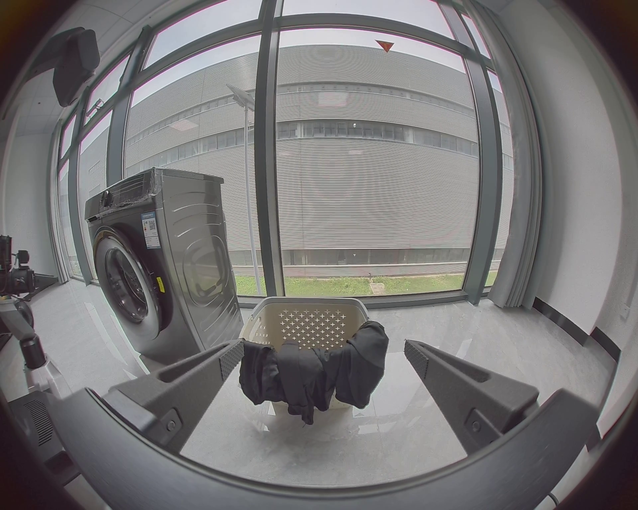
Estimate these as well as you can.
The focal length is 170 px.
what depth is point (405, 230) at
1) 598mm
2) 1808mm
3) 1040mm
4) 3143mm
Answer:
3) 1040mm
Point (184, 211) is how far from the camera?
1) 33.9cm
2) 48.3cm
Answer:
2) 48.3cm
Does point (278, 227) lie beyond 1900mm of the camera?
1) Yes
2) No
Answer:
2) No
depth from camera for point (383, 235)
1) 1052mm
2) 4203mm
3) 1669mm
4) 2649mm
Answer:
1) 1052mm
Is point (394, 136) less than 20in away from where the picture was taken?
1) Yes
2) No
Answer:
2) No
